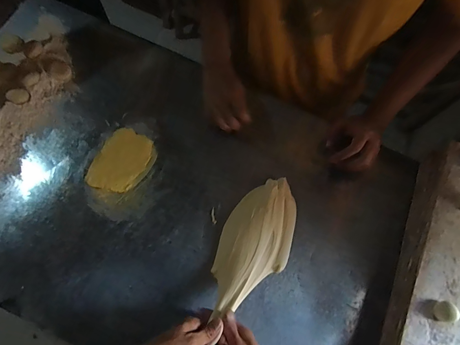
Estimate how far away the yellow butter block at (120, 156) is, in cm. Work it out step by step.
Endpoints: (143, 134), (105, 191)
Real span ≈ 13.7 cm
Span in the image = √((143 - 105)² + (191 - 134)²) = 69 px
Focal length ≈ 290 px
Depth = focal length × real span / span in the image = 290 × 13.7 / 69 = 57.6 cm
